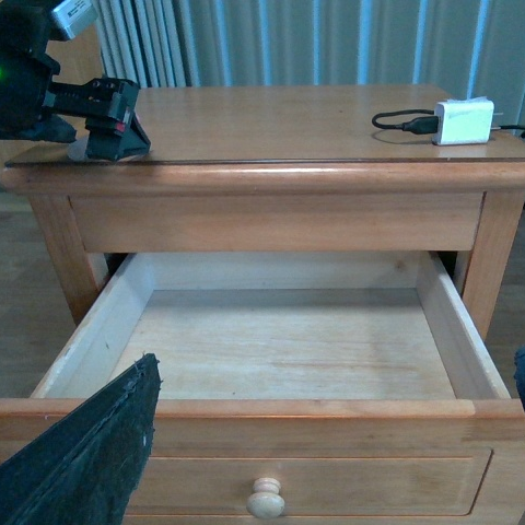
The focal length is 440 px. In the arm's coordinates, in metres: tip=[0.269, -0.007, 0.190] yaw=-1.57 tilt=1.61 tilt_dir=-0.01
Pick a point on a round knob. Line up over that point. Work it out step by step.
Round knob: pixel (266, 499)
Spot straight below the gripper: below the image
Gap right in the image ≈ -0.032 m
Gap up in the image ≈ 0.098 m
Image right, in the arm's axes = (cos(yaw), sin(yaw)) = (cos(-1.57), sin(-1.57)) = (0.001, -1.000)
Image up, in the arm's axes = (-sin(yaw), cos(yaw)) = (1.000, 0.001)
Move = gap right × image right + gap up × image up = -0.032 × (0.001, -1.000) + 0.098 × (1.000, 0.001) = (0.098, 0.032) m
Target = tip + move = (0.269, -0.007) + (0.098, 0.032) = (0.367, 0.025) m
Length of the move = √(0.098² + 0.032²) = 0.103 m
Lined up before moving (within 0.02 m)? 0.103 ≥ 0.02, so no
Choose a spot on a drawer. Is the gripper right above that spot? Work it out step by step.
Drawer: pixel (272, 413)
Spot straight below the gripper: below the image
Gap right in the image ≈ -0.025 m
Gap up in the image ≈ 0.112 m
Image right, in the arm's axes = (cos(yaw), sin(yaw)) = (cos(-1.57), sin(-1.57)) = (0.001, -1.000)
Image up, in the arm's axes = (-sin(yaw), cos(yaw)) = (1.000, 0.001)
Move = gap right × image right + gap up × image up = -0.025 × (0.001, -1.000) + 0.112 × (1.000, 0.001) = (0.112, 0.025) m
Target = tip + move = (0.269, -0.007) + (0.112, 0.025) = (0.381, 0.018) m
Length of the move = √(0.112² + 0.025²) = 0.115 m
Lined up (within 0.02 m)? 0.115 ≥ 0.02, so no
